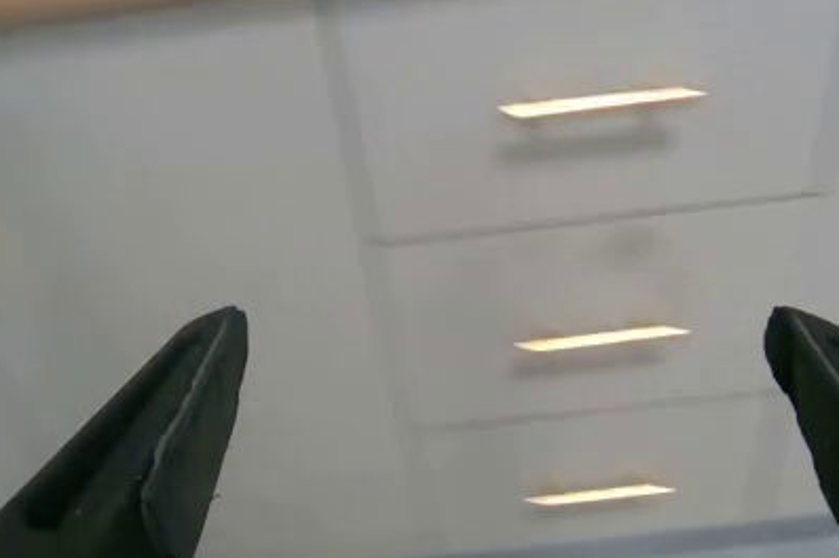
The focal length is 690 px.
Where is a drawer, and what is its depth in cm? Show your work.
Pixel: (478, 36)
Edge pixels: (358, 112), (835, 56)
Apparent span = √((835 - 358)² + (112 - 56)²) = 480 px
Real span ≈ 38.1 cm
Depth = focal length · real span / apparent span = 690 · 38.1 / 480 = 54.8 cm
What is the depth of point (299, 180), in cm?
56.7
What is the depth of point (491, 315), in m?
0.656
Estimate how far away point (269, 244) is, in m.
0.600
